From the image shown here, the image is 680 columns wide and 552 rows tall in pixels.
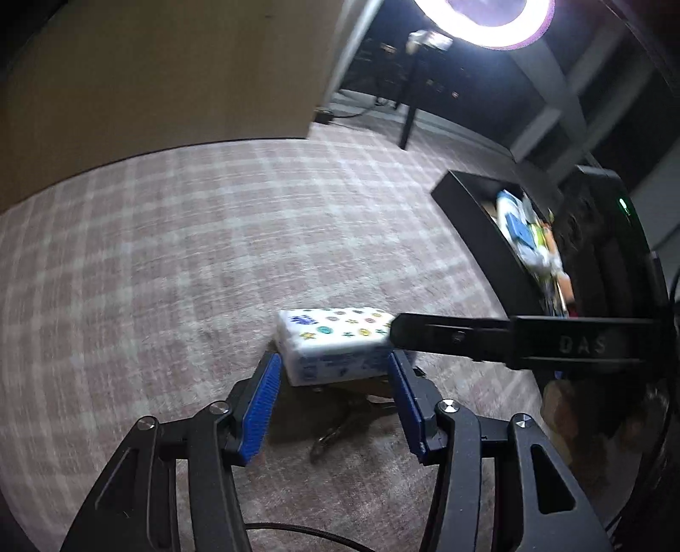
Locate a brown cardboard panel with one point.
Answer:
(161, 77)

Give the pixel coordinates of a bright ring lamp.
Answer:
(484, 21)

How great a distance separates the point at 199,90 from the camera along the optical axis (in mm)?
187

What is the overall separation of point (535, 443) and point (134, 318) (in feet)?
0.77

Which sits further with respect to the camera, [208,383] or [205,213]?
[205,213]

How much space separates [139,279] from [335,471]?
0.21 m

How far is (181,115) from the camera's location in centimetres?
20.2

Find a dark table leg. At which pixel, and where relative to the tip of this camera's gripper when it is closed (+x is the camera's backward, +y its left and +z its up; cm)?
[410,115], offset (-27.8, -13.8, 35.9)

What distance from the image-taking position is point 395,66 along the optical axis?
1.278ft

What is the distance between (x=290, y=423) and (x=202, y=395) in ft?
0.21

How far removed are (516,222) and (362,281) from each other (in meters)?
0.23

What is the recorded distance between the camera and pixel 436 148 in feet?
1.56

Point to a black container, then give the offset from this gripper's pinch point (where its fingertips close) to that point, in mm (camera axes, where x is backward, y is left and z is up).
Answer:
[480,237], offset (-160, -179, 94)

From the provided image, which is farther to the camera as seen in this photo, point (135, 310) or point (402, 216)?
point (402, 216)

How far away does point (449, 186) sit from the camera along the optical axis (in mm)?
315

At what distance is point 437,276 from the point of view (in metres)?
0.28

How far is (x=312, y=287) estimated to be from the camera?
0.22 meters

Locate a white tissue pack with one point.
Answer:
[335, 344]

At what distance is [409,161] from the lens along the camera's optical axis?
39.2 cm

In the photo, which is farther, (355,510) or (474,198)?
(474,198)

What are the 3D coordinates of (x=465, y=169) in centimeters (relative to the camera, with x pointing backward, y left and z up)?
(-48.1, -27.7, 25.2)

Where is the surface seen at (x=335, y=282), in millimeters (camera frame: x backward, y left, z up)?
(-230, 2, 3)
